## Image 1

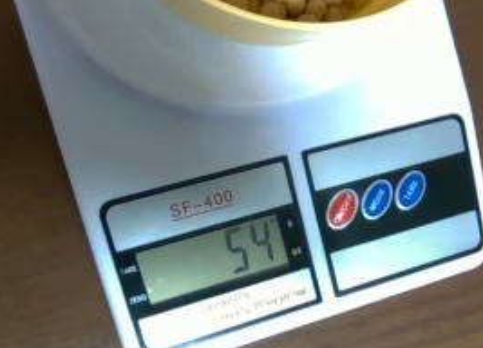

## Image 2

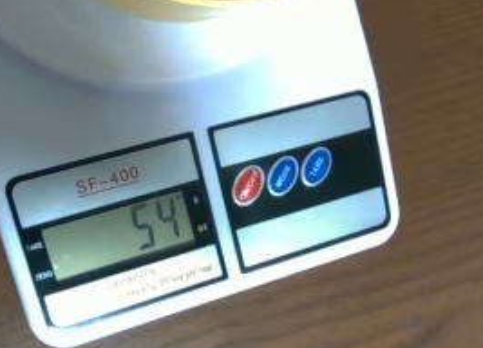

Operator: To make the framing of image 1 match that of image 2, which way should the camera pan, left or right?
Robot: right
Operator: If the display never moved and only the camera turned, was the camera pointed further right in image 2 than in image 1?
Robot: yes
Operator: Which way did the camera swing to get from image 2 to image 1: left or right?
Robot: left
